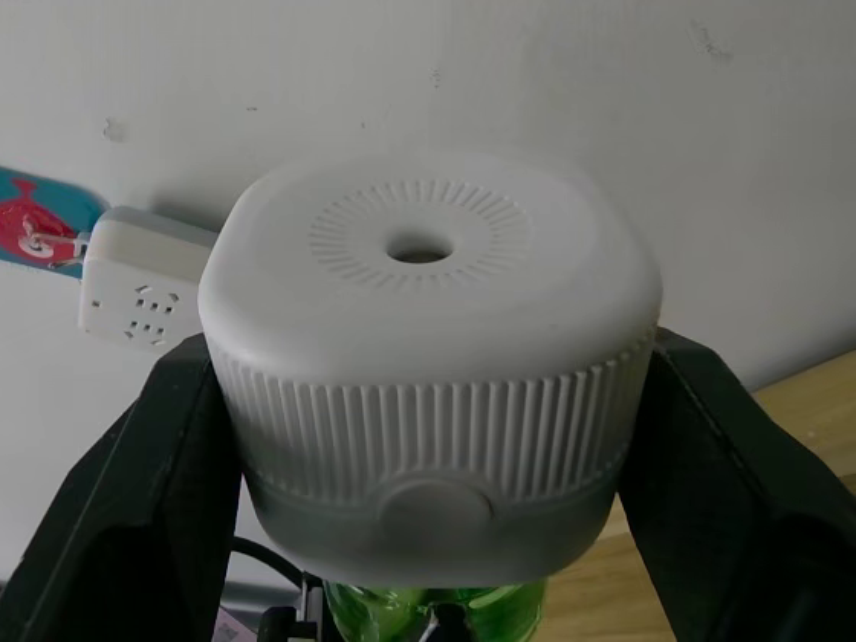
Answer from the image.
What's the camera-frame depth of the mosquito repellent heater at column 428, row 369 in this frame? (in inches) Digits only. 2.4
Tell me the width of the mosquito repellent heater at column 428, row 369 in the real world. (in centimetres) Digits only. 5.1
